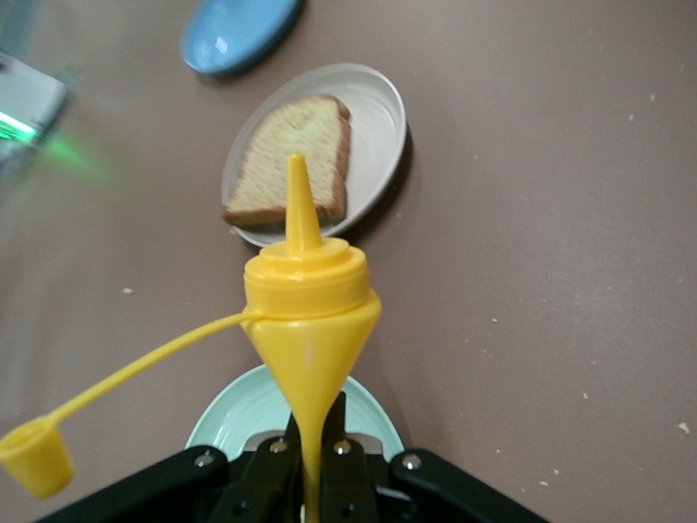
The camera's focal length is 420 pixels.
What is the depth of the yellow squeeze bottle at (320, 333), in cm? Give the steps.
True size ≈ 3.6 cm
Edge pixels: (259, 353), (380, 314)
Size in pixels = sqrt((380 - 259)^2 + (353 - 314)^2) = 127 px
Distance from the camera = focal length * true size / size in pixels = 420 * 3.6 / 127 = 11.9 cm
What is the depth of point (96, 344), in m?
0.477
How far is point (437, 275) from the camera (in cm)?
31.7
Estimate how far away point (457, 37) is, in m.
0.399
